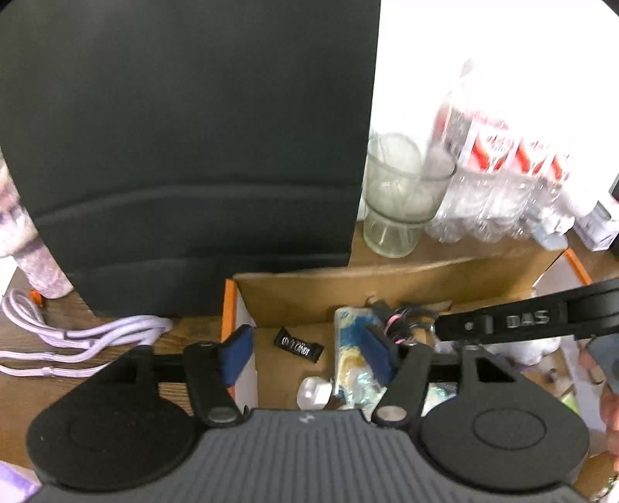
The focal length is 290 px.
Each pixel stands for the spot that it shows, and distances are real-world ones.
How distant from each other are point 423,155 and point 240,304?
224 millimetres

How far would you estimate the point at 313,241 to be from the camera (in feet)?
0.66

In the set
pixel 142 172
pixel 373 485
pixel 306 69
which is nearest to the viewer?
pixel 373 485

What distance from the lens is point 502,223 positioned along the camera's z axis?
31.8cm

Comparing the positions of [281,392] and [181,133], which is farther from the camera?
[281,392]

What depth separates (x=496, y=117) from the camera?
205mm

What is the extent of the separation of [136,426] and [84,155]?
0.536 feet

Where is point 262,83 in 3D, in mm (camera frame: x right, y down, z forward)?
(-23, -85, 121)

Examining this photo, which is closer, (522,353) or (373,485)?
(373,485)

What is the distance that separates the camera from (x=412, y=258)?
11.67 inches

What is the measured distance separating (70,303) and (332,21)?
35.3cm

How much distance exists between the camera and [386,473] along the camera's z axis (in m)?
0.04

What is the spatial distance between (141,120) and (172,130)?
0.02m

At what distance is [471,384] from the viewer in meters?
0.07

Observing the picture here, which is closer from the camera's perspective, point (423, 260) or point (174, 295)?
point (174, 295)

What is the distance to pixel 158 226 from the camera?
0.583 feet

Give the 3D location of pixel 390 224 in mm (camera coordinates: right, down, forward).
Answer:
(77, -33, 263)

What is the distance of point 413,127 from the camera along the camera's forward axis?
0.26 metres

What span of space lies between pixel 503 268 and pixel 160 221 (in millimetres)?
283

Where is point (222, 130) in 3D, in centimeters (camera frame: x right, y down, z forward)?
(-4.6, -6.8, 13.7)

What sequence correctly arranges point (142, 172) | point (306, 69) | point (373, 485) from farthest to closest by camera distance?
point (142, 172)
point (306, 69)
point (373, 485)

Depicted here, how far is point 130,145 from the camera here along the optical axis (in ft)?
0.44

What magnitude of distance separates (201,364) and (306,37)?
142mm
